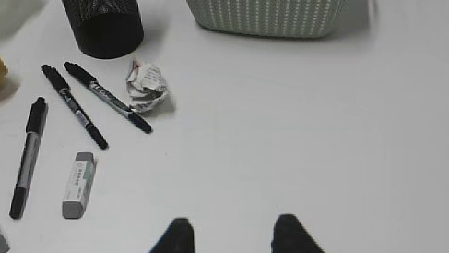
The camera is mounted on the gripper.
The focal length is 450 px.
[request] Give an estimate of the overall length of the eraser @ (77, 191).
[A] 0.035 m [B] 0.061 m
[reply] B
